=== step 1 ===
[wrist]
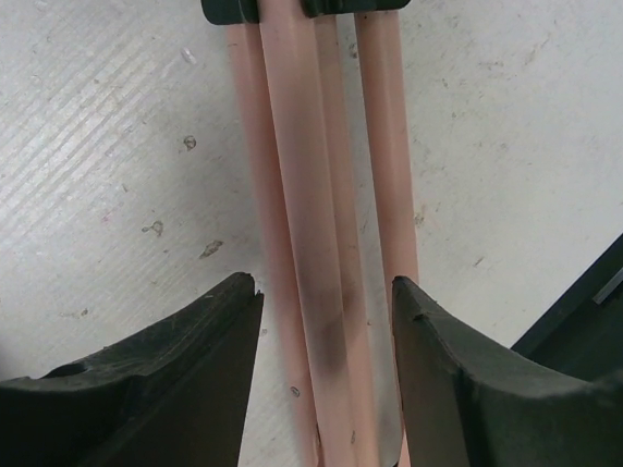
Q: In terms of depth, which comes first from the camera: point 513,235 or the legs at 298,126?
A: the legs at 298,126
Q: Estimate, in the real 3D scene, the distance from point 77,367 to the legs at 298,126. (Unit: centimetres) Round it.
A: around 8 centimetres
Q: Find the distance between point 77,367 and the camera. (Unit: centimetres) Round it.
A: around 8 centimetres
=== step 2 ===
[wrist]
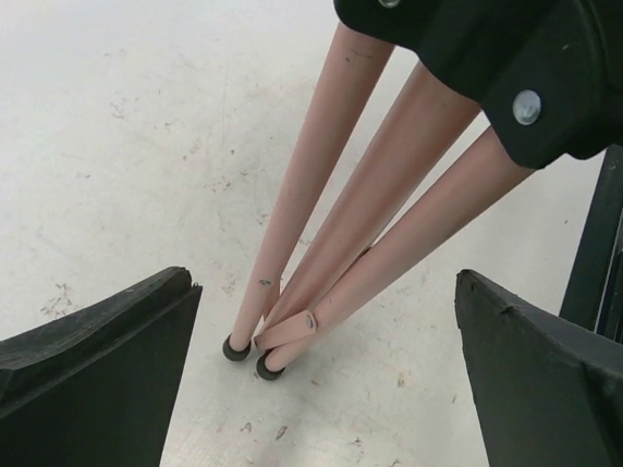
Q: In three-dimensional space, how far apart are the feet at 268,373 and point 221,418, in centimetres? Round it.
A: around 4 centimetres
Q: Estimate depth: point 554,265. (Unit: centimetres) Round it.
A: around 43 centimetres
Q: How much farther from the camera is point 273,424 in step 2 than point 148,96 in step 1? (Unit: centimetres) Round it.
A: 15 centimetres
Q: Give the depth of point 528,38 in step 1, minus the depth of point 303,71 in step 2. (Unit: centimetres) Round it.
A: -33 centimetres
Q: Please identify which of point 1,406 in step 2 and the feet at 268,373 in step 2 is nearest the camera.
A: point 1,406 in step 2
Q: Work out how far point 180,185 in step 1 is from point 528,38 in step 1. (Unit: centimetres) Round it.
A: around 17 centimetres
